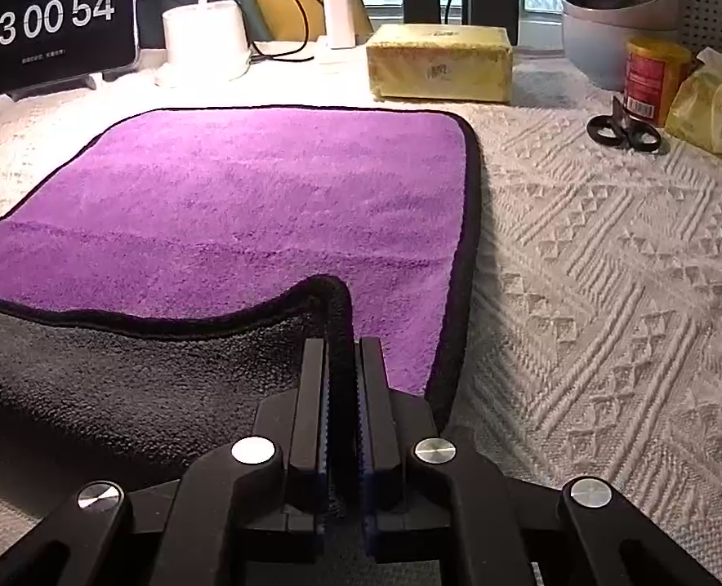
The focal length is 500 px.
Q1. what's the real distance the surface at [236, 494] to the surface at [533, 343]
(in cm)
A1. It's about 15 cm.

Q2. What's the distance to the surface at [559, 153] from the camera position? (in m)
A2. It's about 0.31 m away.

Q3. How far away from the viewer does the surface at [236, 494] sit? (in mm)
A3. Looks like 70 mm.

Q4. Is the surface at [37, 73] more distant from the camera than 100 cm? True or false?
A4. False.

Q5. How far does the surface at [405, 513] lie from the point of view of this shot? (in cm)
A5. Somewhere near 7 cm.

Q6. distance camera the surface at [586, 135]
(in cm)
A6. 33 cm from the camera.

